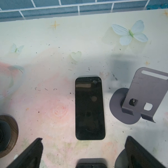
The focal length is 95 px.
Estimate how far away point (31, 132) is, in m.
0.239
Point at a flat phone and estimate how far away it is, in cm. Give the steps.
Location: (90, 107)
Edge pixels: (75, 108), (103, 108)
Size in the image = 103 - 75 = 28 px
Actual size ≈ 7.1 cm
Depth = focal length · actual size / size in the image = 95 · 7.1 / 28 = 24.1 cm
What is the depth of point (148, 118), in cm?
17.7
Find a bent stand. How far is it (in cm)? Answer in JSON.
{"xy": [149, 92], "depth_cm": 17.0}
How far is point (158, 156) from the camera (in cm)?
21.5
